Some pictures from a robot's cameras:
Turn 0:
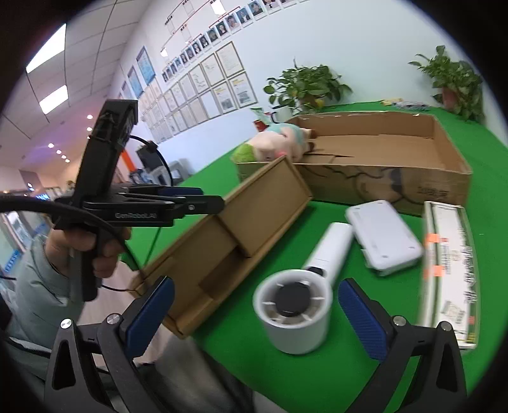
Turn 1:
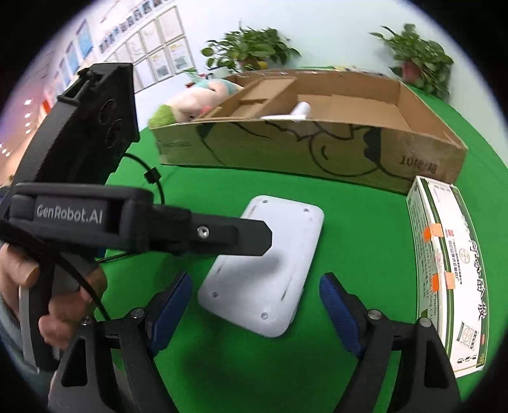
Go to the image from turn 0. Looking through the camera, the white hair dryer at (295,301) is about 134 millimetres away.
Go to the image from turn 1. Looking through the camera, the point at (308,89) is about 399 millimetres away.
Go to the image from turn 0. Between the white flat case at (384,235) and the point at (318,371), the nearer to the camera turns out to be the point at (318,371).
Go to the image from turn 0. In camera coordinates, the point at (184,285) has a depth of 174 millimetres.
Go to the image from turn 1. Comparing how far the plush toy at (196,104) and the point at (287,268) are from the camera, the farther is the plush toy at (196,104).
